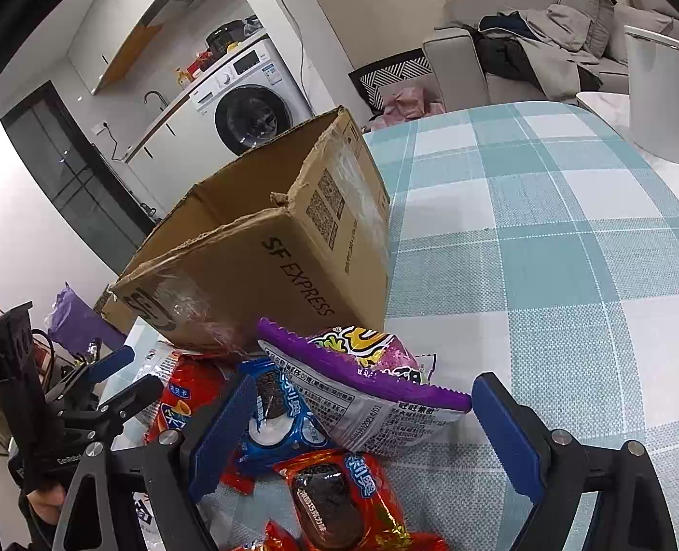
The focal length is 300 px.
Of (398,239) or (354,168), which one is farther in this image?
(398,239)

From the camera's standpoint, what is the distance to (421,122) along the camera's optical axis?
0.39 meters

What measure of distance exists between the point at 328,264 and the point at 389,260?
102mm

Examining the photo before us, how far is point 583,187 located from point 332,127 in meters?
0.20

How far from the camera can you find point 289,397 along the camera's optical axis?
5.67 inches

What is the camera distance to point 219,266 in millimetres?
126

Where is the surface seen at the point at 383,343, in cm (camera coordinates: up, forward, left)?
(-2.9, 12.3, -1.9)

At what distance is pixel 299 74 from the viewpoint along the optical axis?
4.020 feet

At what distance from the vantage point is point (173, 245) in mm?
257

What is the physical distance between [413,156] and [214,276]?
0.27m

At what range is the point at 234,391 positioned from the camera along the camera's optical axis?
0.298ft

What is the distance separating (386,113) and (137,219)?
2207mm

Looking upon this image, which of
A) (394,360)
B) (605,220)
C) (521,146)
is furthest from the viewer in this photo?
(521,146)

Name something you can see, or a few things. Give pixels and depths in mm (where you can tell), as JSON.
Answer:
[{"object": "blue cookie pack", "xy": [278, 423], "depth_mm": 135}, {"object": "white appliance", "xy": [659, 95]}, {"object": "purple candy pack", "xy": [365, 379], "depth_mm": 91}, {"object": "red cookie pack", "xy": [345, 500], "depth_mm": 95}]

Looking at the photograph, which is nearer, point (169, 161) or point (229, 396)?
point (229, 396)

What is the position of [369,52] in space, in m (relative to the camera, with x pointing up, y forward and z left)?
(1.419, 1.478, -0.155)

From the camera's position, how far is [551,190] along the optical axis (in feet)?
0.62

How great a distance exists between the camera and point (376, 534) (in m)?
0.08
